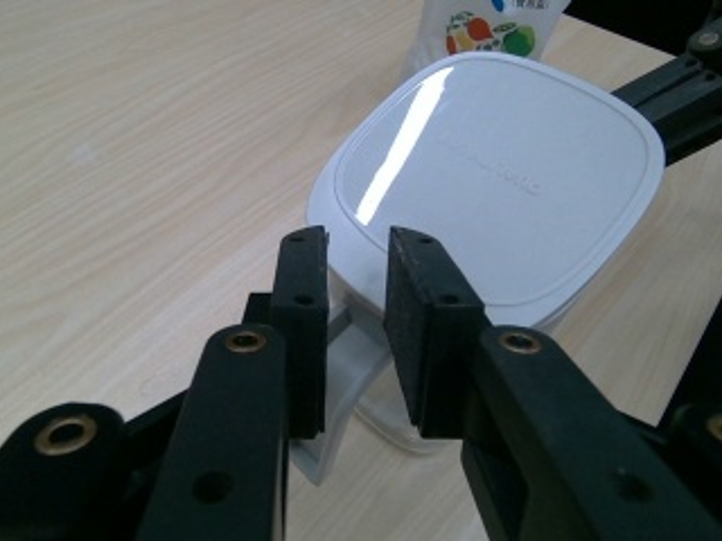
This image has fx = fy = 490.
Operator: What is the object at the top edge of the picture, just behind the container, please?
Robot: It is a bag with colourful pictures of fruit or vegetables printed on it.
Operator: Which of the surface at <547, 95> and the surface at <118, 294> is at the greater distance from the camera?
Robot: The surface at <118, 294>
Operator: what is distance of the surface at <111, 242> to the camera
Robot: About 25.6 cm
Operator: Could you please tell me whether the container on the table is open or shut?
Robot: The container is shut.
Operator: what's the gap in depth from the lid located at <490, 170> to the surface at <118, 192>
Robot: About 14.0 cm
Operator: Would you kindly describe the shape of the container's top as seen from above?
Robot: It is a square with rounded corners.
